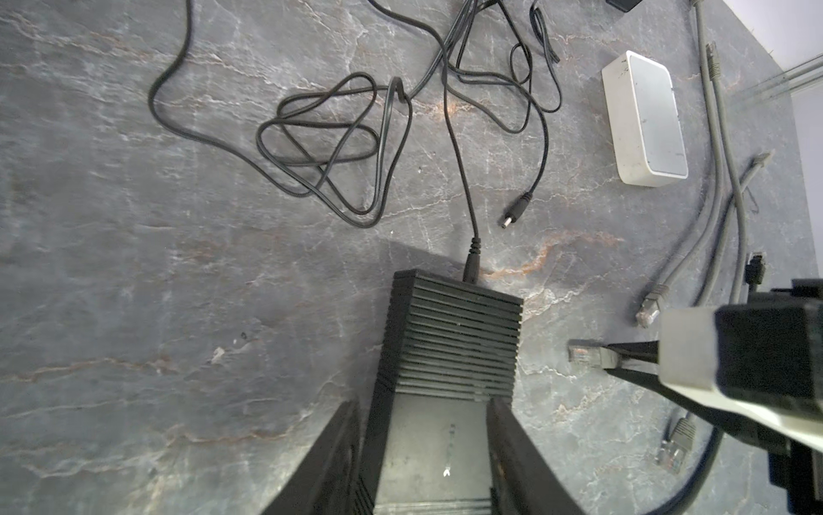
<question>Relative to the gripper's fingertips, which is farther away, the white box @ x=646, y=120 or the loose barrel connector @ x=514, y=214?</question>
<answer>the white box</answer>
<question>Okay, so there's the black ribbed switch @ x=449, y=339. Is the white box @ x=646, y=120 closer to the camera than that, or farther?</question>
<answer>farther</answer>
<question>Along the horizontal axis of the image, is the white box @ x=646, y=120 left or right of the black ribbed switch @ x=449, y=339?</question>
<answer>right</answer>
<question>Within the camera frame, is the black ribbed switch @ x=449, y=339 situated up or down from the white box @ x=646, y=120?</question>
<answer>down</answer>
